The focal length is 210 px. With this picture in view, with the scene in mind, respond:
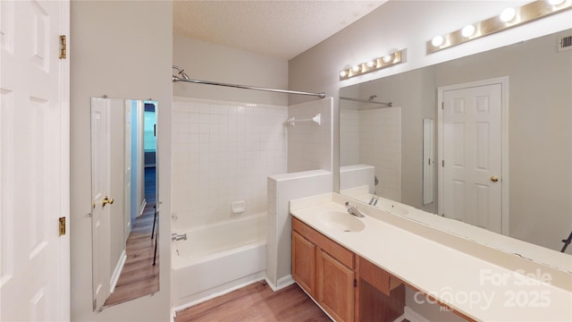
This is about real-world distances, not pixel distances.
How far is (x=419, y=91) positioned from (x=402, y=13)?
643mm

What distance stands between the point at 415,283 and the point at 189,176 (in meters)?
2.42

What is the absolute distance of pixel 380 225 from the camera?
1.71 metres

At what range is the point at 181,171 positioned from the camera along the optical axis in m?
2.54

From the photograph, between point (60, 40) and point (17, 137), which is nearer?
point (17, 137)

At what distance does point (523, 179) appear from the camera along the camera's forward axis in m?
1.15

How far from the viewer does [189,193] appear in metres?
2.61

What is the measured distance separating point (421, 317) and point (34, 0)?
2.82 m

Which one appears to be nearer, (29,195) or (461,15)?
(29,195)

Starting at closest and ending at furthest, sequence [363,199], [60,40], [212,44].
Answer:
1. [60,40]
2. [363,199]
3. [212,44]

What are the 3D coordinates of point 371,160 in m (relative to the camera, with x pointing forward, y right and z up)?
(2.01, 0.81, 0.00)

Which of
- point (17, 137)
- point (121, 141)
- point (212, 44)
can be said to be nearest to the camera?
point (17, 137)

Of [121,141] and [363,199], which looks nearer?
[121,141]

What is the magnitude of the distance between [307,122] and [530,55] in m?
1.93

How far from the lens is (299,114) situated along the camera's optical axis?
9.49ft

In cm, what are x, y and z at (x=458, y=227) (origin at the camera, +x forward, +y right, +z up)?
(137, 111, -43)

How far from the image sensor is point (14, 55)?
72 cm

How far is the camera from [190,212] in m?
2.61

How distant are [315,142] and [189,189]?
1645mm

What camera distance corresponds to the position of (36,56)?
84 centimetres

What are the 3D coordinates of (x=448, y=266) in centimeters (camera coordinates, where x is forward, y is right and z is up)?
(118, 90, -59)

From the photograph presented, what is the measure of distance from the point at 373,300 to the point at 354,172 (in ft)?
3.60

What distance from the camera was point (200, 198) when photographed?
268 cm
